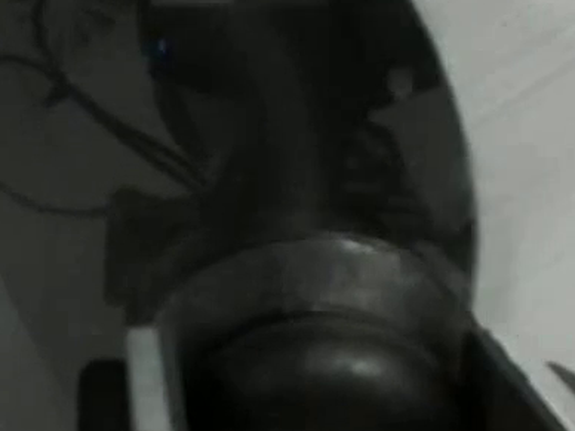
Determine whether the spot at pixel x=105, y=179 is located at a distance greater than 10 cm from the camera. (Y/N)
Y
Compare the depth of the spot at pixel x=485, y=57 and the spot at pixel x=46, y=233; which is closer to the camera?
the spot at pixel x=46, y=233
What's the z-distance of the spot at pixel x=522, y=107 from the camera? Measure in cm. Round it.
38 cm
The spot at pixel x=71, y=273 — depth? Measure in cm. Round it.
22 cm
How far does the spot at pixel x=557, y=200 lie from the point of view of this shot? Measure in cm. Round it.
39 cm
